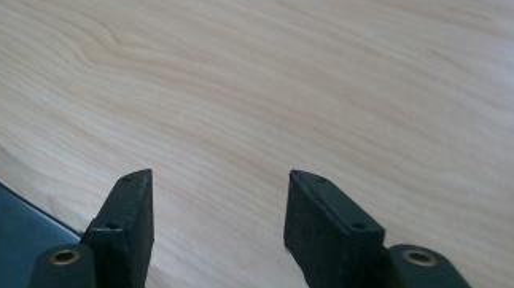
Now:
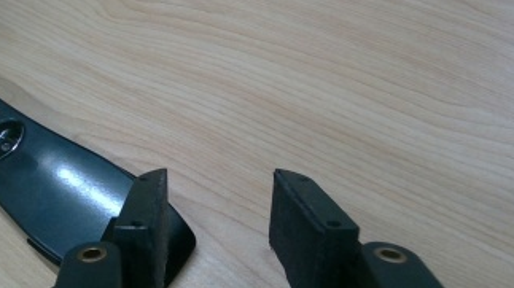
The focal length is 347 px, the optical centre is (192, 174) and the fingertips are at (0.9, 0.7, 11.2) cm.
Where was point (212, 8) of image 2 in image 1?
[195, 56]
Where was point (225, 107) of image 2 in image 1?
[205, 168]
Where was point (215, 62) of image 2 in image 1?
[197, 117]
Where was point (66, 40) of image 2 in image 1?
[43, 88]
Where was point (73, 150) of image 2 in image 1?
[47, 221]
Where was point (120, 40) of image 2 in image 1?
[99, 89]
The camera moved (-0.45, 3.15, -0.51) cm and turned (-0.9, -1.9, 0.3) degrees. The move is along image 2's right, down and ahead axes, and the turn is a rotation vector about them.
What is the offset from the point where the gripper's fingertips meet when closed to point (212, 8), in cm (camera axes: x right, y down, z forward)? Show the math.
In image 1: (195, 56)
Lens distortion: small
Corrected for the turn = (195, 56) rotated by (0.9, 1.9, -0.3) degrees = (206, 50)
Shift in y = 50 - 8 = 42 px
Pixels from centre = 50 - 174 = -124 px
Depth = (focal length * move down - pixels from centre * move ahead) / shift = (347 * 3.15 - (-124) * (-0.51)) / 42 = (1093.05 - 63.24) / 42 = 1029.81 / 42 = 24.5 cm
Right of the camera = (x - centre x) * depth / focal length = (212 - 192) * 24.5 / 347 = 1.4 cm
Down from the camera = (y - centre y) * depth / focal length = (8 - 174) * 24.5 / 347 = -11.7 cm
Offset = (right, down, depth) - fingertips = (1.4, -11.7, 24.5) - (0.9, 0.7, 11.2) = (0.5, -12.4, 13.3) cm
Would the fingertips close on that exact spot? no
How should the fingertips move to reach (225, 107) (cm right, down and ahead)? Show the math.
In image 1: (205, 168)
Lens distortion: small
Corrected for the turn = (205, 168) rotated by (0.9, 1.9, -0.3) degrees = (217, 162)
Shift in y = 162 - 107 = 55 px
Pixels from centre = 162 - 174 = -12 px
Depth = (focal length * move down - pixels from centre * move ahead) / shift = (347 * 3.15 - (-12) * (-0.51)) / 55 = (1093.05 - 6.12) / 55 = 1086.93 / 55 = 19.8 cm
Right of the camera = (x - centre x) * depth / focal length = (225 - 192) * 19.8 / 347 = 1.9 cm
Down from the camera = (y - centre y) * depth / focal length = (107 - 174) * 19.8 / 347 = -3.8 cm
Offset = (right, down, depth) - fingertips = (1.9, -3.8, 19.8) - (0.9, 0.7, 11.2) = (1.0, -4.5, 8.6) cm
Would the fingertips close on that exact spot? no
